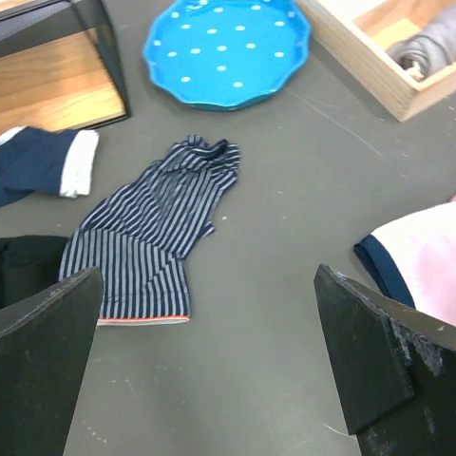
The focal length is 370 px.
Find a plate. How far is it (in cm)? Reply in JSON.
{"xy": [221, 54], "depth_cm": 45.0}
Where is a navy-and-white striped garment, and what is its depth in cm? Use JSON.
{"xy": [139, 235], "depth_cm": 36.9}
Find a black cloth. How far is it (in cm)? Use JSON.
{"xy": [12, 268], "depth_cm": 31.7}
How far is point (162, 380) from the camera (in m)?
0.33
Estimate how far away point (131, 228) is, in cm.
37.3
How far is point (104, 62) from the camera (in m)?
0.37
